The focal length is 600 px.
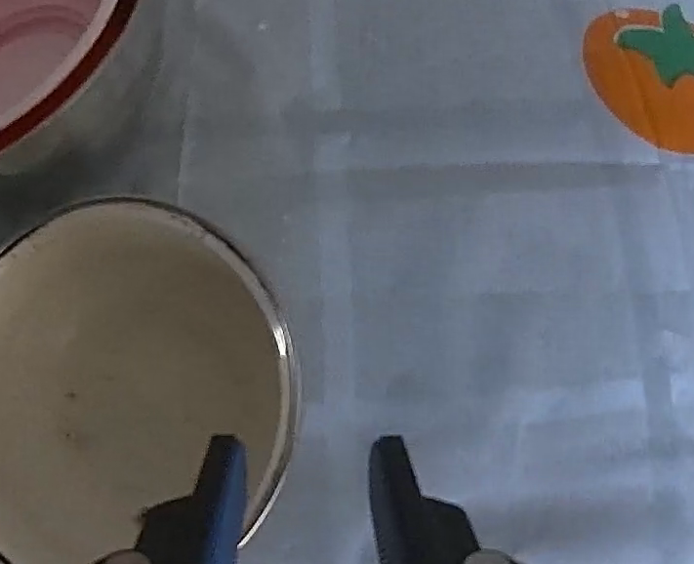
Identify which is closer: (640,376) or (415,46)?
(640,376)

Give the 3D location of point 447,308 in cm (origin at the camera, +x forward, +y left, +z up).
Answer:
(19.0, -3.2, -0.8)

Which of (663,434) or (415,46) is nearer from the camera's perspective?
(663,434)

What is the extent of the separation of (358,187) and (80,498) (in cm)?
14.2

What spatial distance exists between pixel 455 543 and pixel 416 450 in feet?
0.30

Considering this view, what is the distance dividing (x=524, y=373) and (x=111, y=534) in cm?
14.2

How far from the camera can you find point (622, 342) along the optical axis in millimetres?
184

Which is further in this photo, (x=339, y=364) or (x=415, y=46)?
(x=415, y=46)

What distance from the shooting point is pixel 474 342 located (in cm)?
18.7

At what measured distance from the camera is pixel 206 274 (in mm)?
159

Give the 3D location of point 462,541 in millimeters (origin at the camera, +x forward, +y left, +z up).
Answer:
(86, -19, -40)

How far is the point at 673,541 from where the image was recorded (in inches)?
6.37

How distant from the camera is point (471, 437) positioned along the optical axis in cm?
17.7

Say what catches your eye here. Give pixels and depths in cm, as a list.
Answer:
- cream-coloured bowl (115,388): 18.6 cm
- desk (514,221): 19.9 cm

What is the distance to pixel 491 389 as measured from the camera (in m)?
0.18

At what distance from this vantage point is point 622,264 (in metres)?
0.19

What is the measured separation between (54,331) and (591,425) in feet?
0.58

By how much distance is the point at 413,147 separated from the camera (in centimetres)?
21.0
